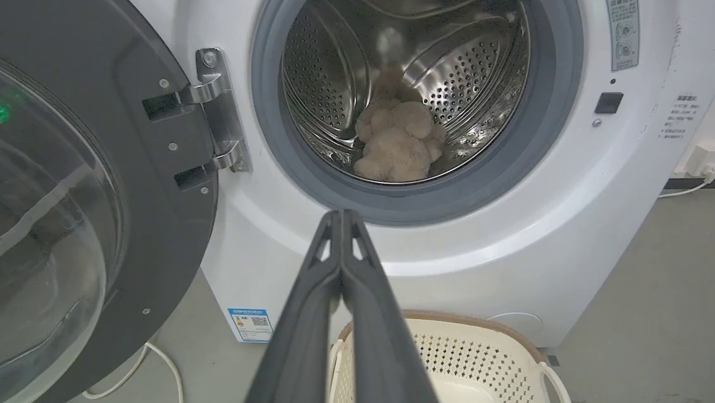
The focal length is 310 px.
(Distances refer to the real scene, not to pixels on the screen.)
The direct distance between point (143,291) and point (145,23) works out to 10.4in.
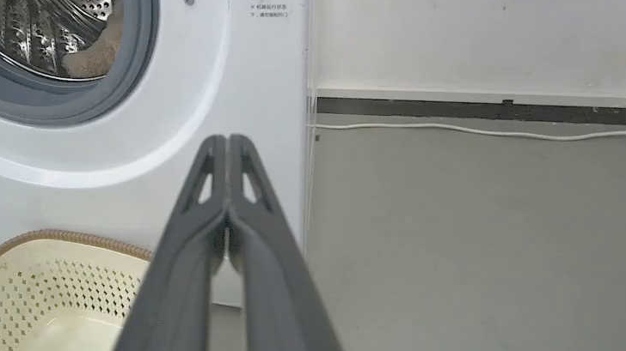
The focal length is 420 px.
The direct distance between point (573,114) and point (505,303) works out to 19.6in.
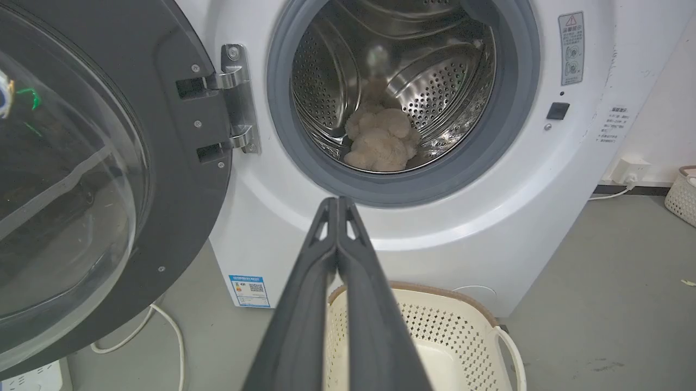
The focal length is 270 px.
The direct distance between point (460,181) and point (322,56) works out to 18.2in.
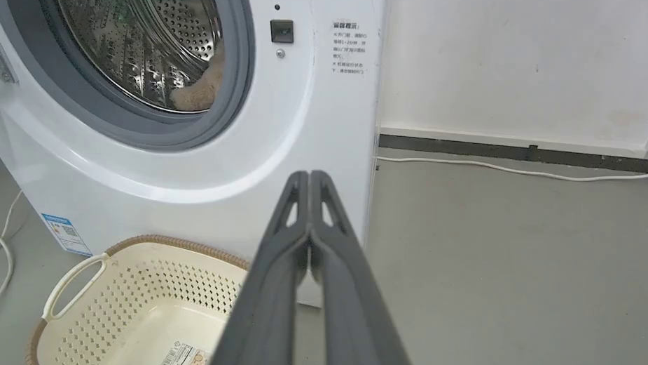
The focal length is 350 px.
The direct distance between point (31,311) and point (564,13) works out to 47.7in.
